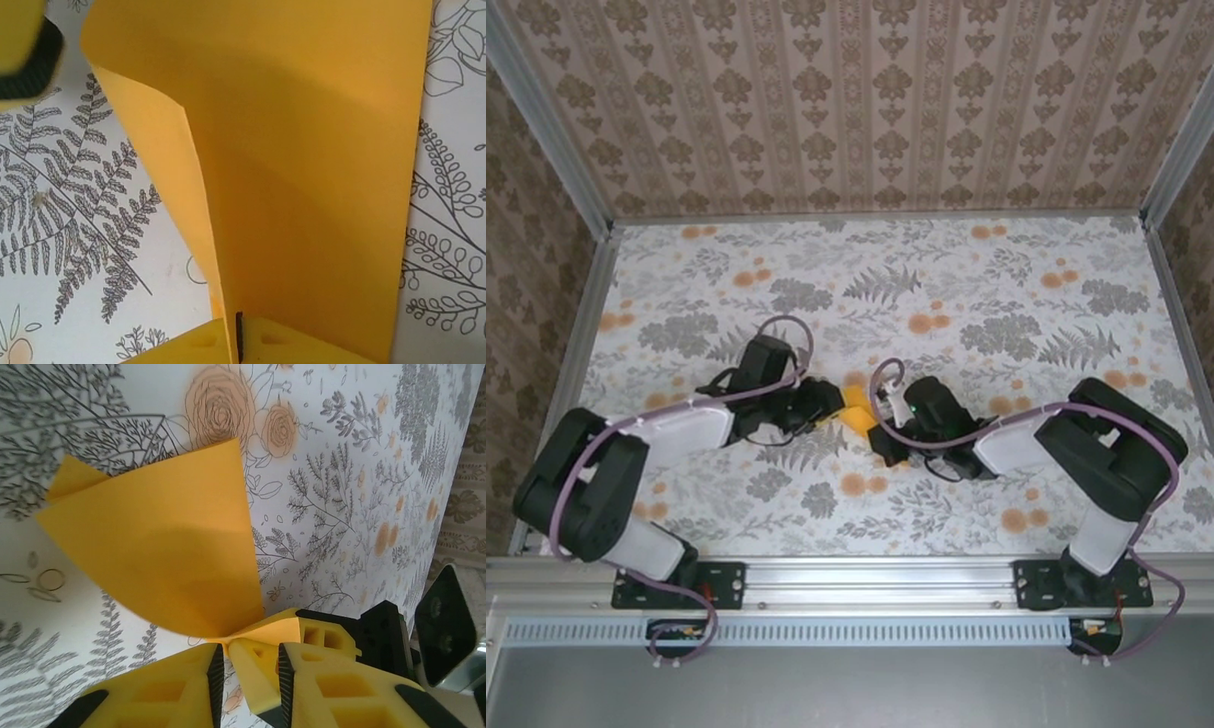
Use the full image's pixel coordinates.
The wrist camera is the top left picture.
To center the paper seen at (306, 130) on the tool axis, the gripper moves two centimetres to the right and four centimetres up.
The paper seen at (306, 130) has a depth from the camera of ten centimetres.
